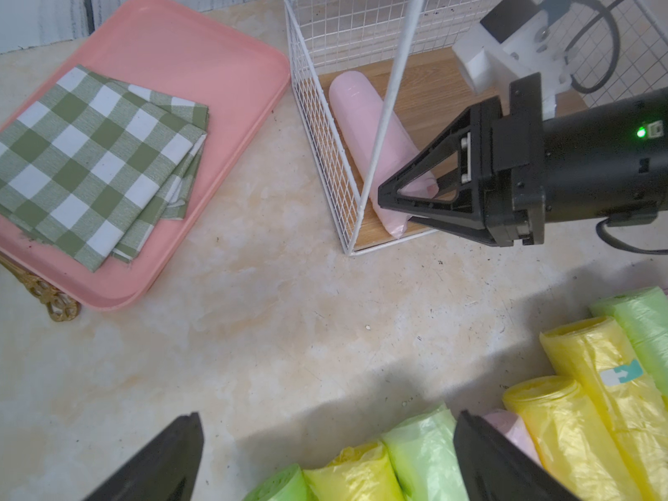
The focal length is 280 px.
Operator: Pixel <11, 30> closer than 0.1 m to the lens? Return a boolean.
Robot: false
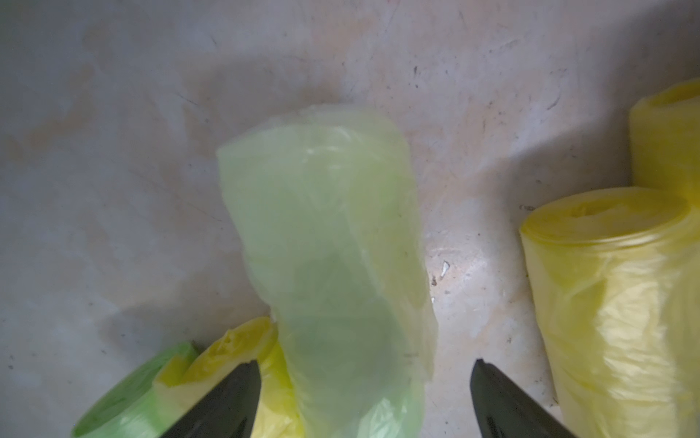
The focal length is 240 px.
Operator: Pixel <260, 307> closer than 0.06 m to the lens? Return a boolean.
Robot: false
